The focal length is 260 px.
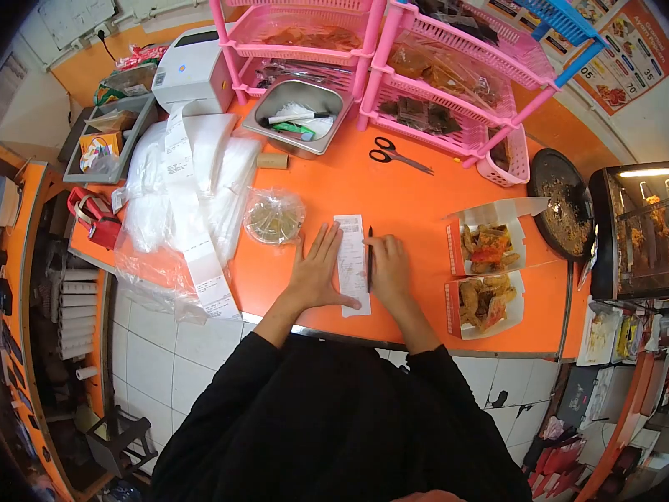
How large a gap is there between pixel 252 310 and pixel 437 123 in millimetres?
588

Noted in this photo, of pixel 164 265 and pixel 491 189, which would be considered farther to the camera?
pixel 491 189

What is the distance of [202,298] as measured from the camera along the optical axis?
408mm

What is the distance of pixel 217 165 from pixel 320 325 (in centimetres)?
37.2

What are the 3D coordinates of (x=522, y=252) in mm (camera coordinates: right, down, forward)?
(424, 4, 467)

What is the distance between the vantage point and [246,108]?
52.0 cm

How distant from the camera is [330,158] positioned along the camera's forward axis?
52.0cm

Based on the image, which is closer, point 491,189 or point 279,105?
point 279,105

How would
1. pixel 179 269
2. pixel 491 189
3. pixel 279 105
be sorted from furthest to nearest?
pixel 491 189
pixel 279 105
pixel 179 269

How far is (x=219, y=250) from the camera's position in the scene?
1.461 ft

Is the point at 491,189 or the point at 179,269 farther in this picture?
the point at 491,189

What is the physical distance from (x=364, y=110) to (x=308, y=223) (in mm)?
261

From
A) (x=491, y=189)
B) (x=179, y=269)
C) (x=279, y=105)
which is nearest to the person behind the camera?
(x=179, y=269)

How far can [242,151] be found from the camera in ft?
1.570

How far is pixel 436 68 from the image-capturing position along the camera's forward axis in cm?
36.4

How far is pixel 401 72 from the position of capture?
391mm

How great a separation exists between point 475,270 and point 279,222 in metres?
0.418

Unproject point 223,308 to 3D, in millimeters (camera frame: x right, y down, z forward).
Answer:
(-202, 105, 430)

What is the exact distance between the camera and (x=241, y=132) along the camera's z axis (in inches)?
19.50

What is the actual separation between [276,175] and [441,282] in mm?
405

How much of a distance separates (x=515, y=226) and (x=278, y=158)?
1.788 feet

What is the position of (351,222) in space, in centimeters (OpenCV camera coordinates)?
(3.4, -5.7, 50.3)

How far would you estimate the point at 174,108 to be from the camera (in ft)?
1.357
